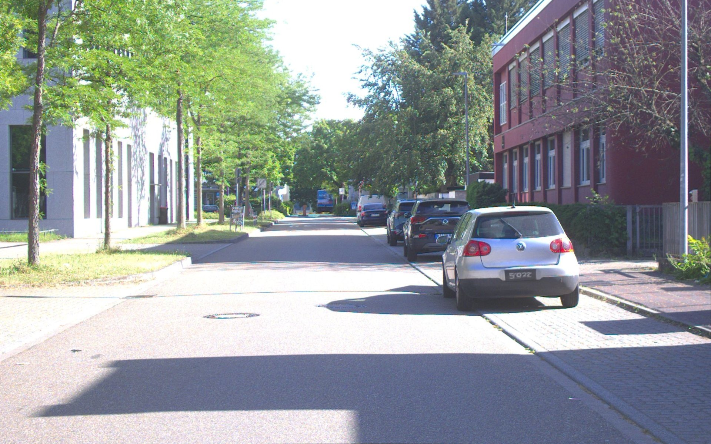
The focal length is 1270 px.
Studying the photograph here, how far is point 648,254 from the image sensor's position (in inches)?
1234

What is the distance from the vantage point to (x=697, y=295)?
19.2m

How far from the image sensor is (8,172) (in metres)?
51.3

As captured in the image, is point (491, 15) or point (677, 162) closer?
point (677, 162)

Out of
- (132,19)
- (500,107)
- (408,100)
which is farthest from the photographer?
(408,100)

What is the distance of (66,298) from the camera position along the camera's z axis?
2075 cm

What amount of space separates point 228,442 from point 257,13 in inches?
1977

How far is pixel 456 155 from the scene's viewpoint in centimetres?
7197

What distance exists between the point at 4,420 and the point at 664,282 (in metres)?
15.1

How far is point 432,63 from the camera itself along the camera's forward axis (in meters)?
73.6

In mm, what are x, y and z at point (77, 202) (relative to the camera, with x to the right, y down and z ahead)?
(-11154, -602, 51373)

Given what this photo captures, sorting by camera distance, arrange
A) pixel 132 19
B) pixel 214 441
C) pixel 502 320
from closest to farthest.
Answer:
pixel 214 441, pixel 502 320, pixel 132 19

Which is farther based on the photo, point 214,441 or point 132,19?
point 132,19

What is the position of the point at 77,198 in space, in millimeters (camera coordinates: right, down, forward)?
(-11162, -771, 51378)

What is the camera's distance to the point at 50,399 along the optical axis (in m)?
10.1

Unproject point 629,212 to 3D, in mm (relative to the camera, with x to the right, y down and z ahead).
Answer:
(6880, -135, 31552)

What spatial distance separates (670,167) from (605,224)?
4.26 m

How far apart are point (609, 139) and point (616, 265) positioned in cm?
1172

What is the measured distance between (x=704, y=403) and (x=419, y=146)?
64.4m

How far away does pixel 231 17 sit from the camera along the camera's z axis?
4705cm

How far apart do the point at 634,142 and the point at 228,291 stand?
55.0 feet

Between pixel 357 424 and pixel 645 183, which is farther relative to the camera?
pixel 645 183

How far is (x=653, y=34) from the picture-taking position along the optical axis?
34.8 m
